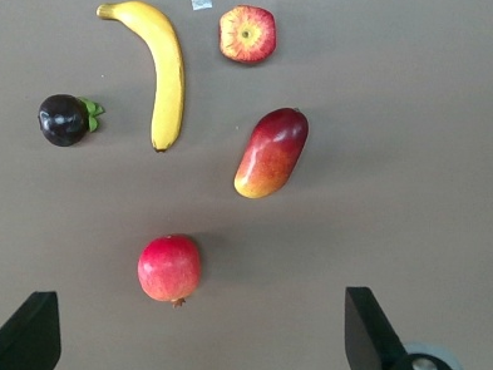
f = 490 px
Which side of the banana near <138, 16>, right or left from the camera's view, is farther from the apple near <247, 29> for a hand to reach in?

Left.

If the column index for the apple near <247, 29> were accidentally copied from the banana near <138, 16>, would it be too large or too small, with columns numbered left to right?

Too small.

